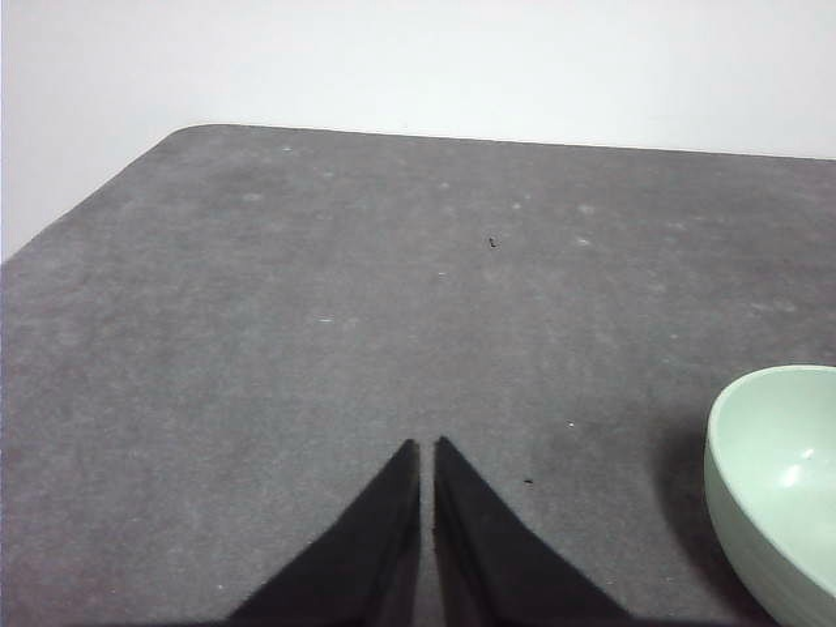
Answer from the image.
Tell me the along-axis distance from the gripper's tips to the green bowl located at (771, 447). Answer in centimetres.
12 cm.
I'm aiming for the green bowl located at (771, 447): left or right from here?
Right.
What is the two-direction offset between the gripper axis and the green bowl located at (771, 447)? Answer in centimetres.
15 cm to the right, 8 cm down.
